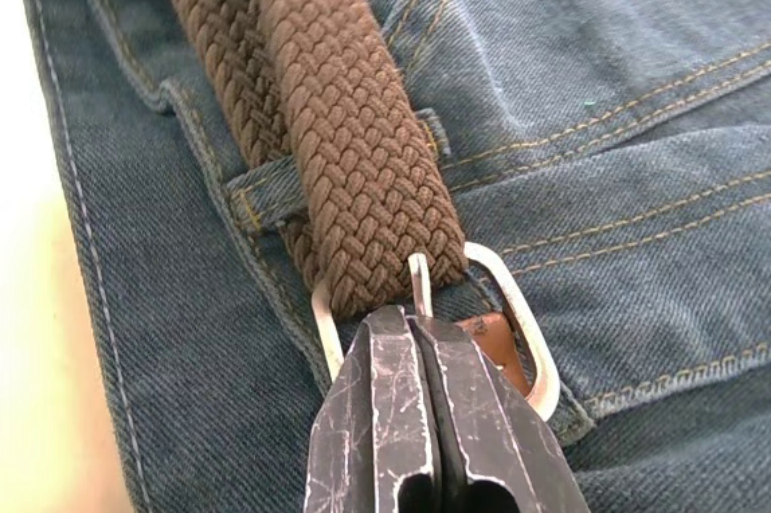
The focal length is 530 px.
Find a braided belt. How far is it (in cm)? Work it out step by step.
Position in the image: (282, 28)
Endpoints: (239, 145), (397, 71)
Apparent size = sqrt((397 - 239)^2 + (145 - 71)^2) = 174 px
Real size ≈ 3.9 cm
Distance = focal length * real size / apparent size = 530 * 3.9 / 174 = 11.9 cm
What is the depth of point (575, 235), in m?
0.119
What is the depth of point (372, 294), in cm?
10.3
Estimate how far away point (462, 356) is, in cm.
7.8
